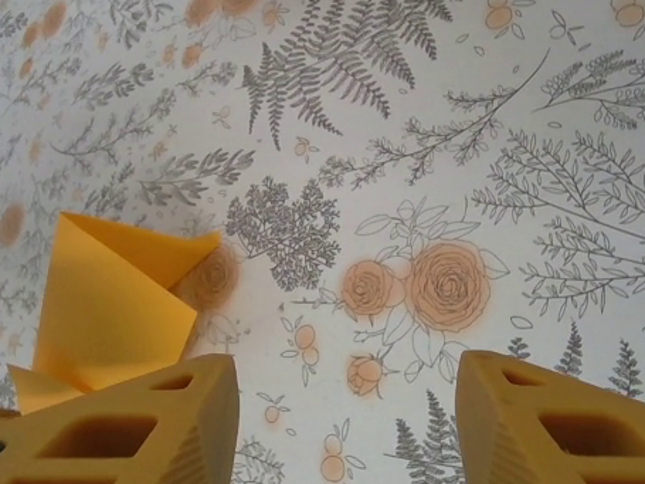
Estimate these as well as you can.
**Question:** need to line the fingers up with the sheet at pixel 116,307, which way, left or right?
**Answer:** left

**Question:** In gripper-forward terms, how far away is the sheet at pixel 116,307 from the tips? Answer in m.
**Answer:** 0.182

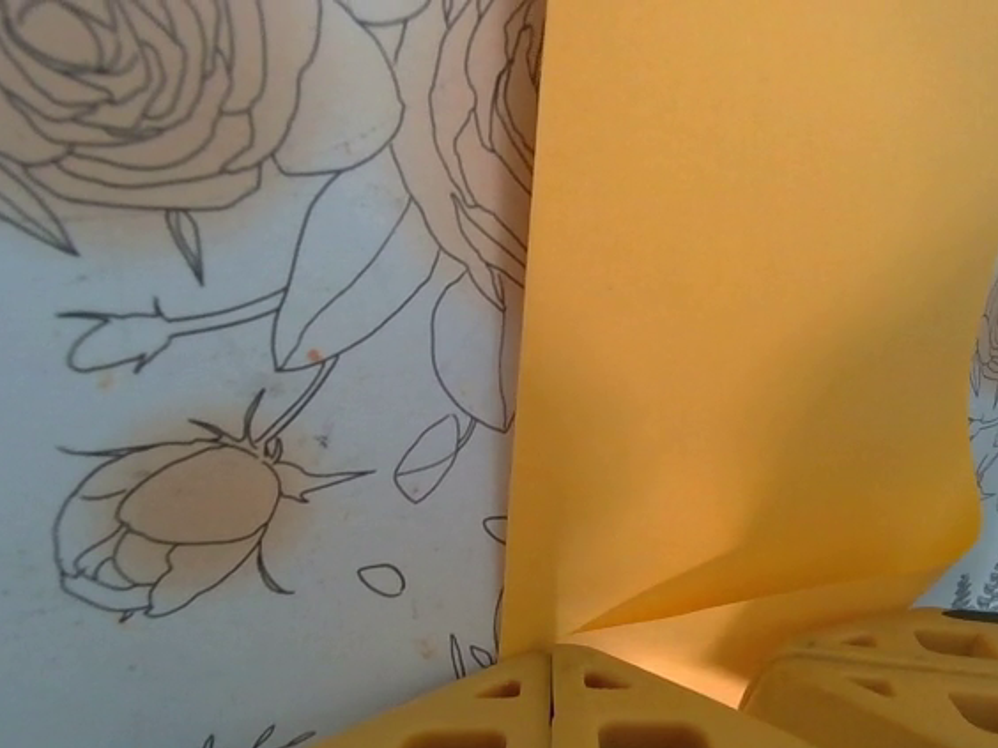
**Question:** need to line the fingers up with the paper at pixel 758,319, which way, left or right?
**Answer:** right

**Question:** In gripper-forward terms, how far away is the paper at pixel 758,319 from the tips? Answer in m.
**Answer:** 0.022

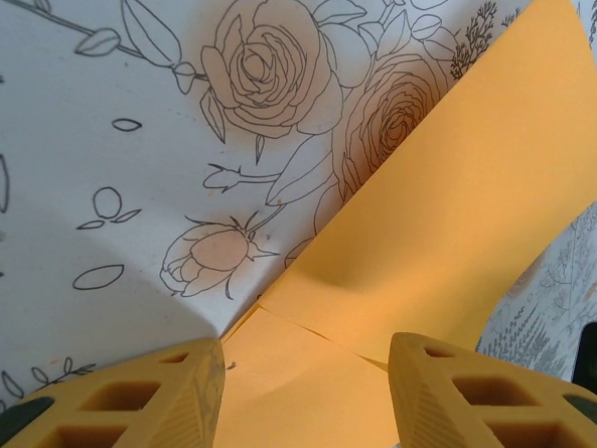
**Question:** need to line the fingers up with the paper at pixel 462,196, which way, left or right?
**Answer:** right

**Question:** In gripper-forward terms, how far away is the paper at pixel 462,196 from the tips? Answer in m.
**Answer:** 0.038

